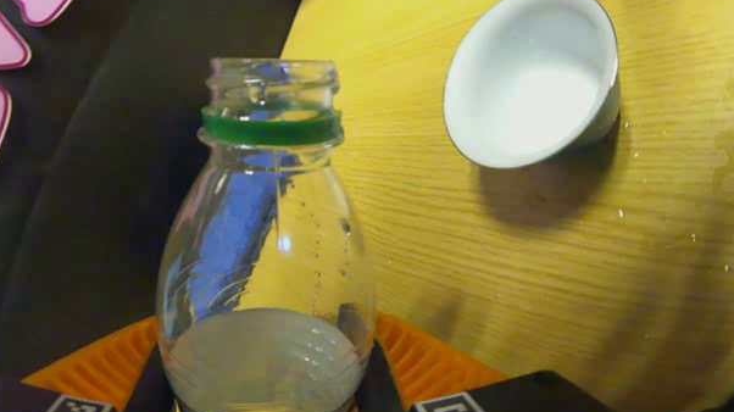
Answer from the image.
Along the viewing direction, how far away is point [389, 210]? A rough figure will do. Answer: Looks like 0.26m.
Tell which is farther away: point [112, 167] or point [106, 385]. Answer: That would be point [112, 167].
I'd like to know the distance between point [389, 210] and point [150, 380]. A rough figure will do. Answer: About 0.20m, straight-line.
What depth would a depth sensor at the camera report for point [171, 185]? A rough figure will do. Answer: Point [171, 185] sits about 0.44m away.
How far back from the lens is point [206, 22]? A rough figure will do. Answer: The depth is 0.43m.
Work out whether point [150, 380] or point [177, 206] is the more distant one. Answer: It would be point [177, 206].
